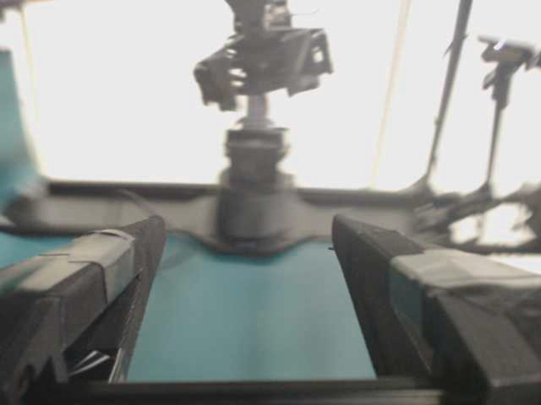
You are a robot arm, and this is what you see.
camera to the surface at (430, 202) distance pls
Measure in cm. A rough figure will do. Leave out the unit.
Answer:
98
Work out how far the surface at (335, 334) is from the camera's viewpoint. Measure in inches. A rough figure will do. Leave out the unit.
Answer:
26
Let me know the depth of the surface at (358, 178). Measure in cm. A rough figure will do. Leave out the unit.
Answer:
148
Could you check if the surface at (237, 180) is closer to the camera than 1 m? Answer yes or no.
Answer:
Yes
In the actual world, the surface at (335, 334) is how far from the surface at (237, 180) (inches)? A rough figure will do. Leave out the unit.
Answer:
11
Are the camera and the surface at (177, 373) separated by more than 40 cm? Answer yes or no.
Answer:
Yes
